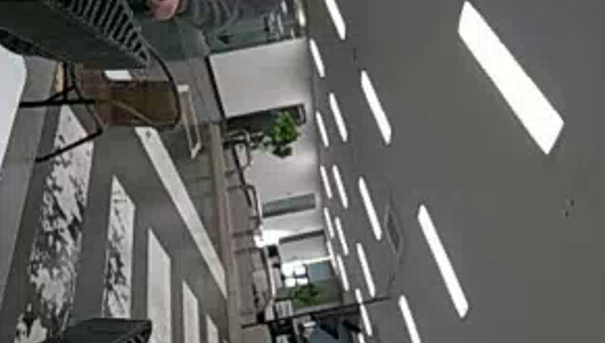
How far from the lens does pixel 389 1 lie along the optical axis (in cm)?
494.1

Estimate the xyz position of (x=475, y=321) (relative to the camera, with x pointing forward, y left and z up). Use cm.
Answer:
(413.4, -162.2, -141.0)

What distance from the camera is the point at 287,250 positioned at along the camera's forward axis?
989.3 cm

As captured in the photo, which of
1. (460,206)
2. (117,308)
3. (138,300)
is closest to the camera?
(117,308)

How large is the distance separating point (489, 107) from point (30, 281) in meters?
2.939

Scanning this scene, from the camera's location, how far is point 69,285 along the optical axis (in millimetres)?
2349

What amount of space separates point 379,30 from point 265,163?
4915mm

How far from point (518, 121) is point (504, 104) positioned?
0.194 meters

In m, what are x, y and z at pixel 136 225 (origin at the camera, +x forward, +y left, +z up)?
(3.578, 1.312, -0.429)

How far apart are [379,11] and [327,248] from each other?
19.317ft

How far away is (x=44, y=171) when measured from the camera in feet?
7.755

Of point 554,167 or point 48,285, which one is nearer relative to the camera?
point 48,285

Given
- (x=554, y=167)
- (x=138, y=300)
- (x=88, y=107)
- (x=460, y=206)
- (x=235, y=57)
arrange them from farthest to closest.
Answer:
1. (x=235, y=57)
2. (x=460, y=206)
3. (x=138, y=300)
4. (x=554, y=167)
5. (x=88, y=107)

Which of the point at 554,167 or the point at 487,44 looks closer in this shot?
the point at 554,167

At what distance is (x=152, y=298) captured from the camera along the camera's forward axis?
11.672 ft

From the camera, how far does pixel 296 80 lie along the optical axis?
1021.4 cm

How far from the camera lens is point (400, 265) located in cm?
655.1

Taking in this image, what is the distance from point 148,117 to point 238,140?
24.347 ft

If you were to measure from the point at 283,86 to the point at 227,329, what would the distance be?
571.7 cm

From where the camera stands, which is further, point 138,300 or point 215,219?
point 215,219

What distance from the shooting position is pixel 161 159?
4.853 m

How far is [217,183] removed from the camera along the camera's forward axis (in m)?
8.143

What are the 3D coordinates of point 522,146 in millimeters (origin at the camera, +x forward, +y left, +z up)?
(2808, -1388, 157)
